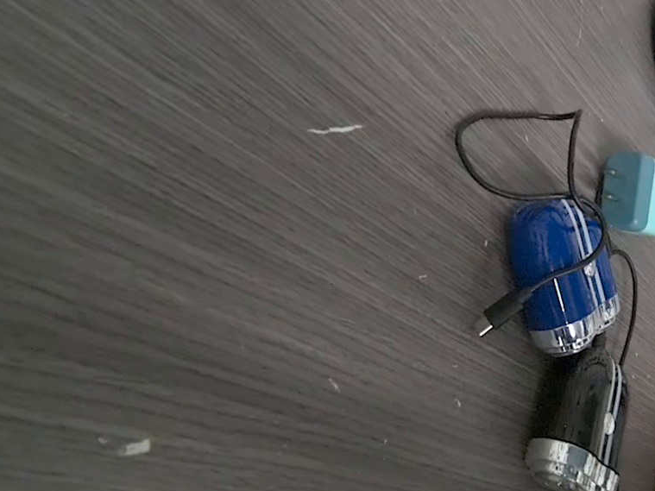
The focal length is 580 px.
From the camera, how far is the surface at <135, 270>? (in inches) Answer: 7.2 in from the camera.
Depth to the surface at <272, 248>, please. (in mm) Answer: 207 mm, roughly.
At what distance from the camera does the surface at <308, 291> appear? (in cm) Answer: Around 21.1 cm.
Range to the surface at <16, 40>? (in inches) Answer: I'd say 7.1 in.
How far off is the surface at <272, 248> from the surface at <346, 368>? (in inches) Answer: About 1.8 in, straight-line.
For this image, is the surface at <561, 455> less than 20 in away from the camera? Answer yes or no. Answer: Yes
